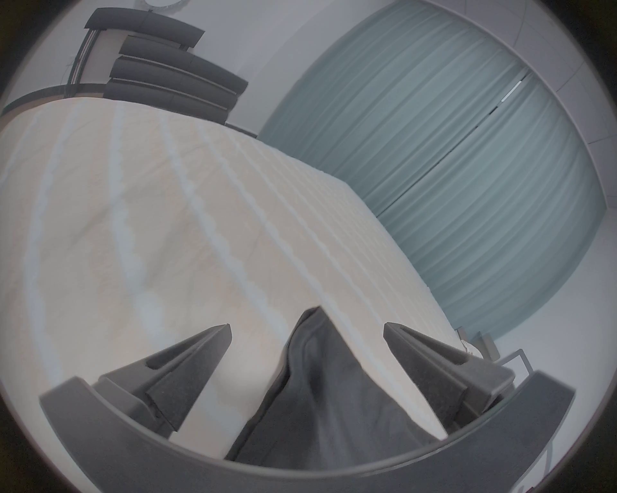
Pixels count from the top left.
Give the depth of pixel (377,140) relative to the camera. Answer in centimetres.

About 114.0 centimetres

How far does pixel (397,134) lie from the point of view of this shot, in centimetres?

About 105.3 centimetres

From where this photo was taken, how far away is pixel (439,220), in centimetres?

About 104.7 centimetres

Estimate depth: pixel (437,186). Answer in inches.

About 39.4 inches

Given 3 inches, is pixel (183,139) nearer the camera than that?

No

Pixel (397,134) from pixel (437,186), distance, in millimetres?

About 508 millimetres

